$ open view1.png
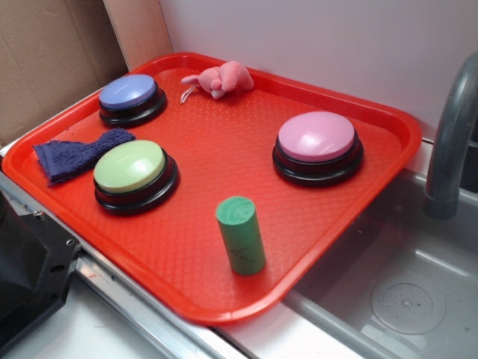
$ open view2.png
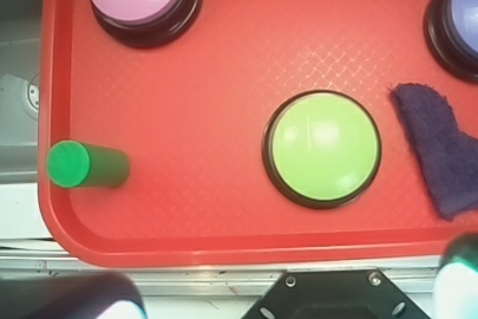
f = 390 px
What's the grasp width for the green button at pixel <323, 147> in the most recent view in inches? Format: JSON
{"answer_in": 3.1}

